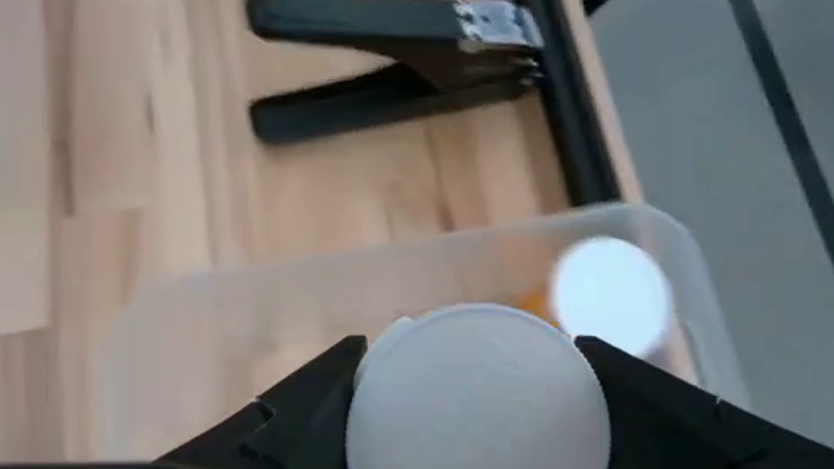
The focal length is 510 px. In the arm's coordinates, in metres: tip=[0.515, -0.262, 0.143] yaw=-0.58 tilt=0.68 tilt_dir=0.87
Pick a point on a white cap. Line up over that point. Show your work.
White cap: at (609, 295)
Going straight down, the gripper lands at: (480, 355)
Offset right in the picture ~ 0.058 m
Offset up in the picture ~ 0.031 m
Picture right, in the arm's axes = (cos(yaw), sin(yaw)) = (cos(-0.58), sin(-0.58)) = (0.836, -0.548)
Picture up, in the arm's axes = (-sin(yaw), cos(yaw)) = (0.548, 0.836)
Move = offset right * picture right + offset up * picture up = 0.058 * (0.836, -0.548) + 0.031 * (0.548, 0.836) = (0.065, -0.006) m
Goal = tip + move = (0.515, -0.262) + (0.065, -0.006) = (0.580, -0.268) m
Length of the move = sqrt(0.065**2 + (-0.006)**2) = 0.065 m
Lined up to begin with (within 0.02 m)? 0.065 >= 0.02, so no
